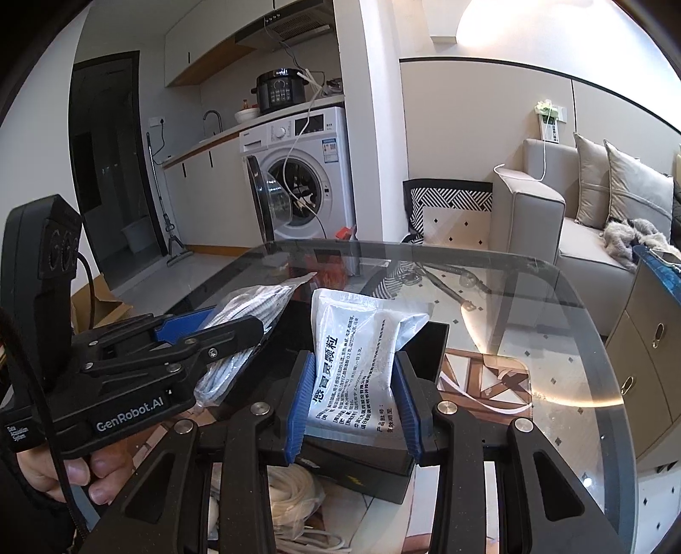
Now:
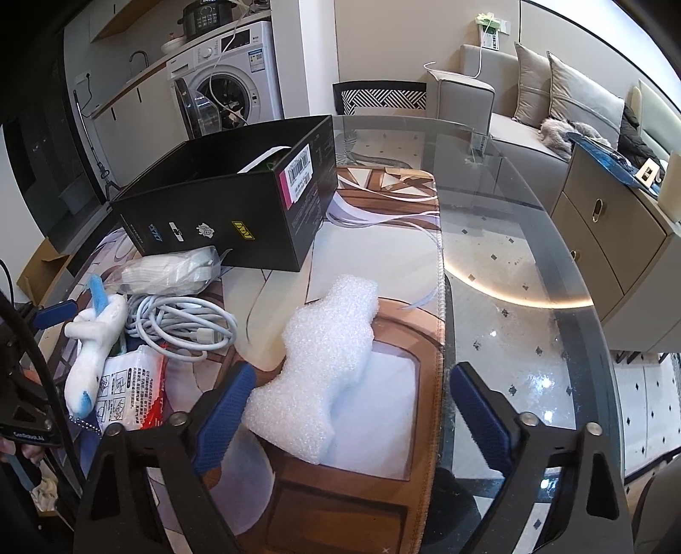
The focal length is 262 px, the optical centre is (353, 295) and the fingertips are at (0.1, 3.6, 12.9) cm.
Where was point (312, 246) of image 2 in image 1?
[413, 475]
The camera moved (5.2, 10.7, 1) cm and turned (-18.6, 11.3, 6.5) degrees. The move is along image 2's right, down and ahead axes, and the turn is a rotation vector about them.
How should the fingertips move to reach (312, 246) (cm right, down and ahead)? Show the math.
In image 1: (413, 475)
Lens distortion: too large to triangulate
Depth by eye ~ 18.8 cm
Right of the camera = (x - centre x) * depth / focal length = (312 - 353) * 18.8 / 262 = -2.9 cm
Down from the camera = (y - centre y) * depth / focal length = (246 - 295) * 18.8 / 262 = -3.5 cm
Offset = (right, down, depth) - fingertips = (-2.9, -3.5, 18.8) - (0.1, 3.6, 12.9) = (-3.0, -7.1, 5.9) cm
If I closed now, would that point be between the fingertips? no
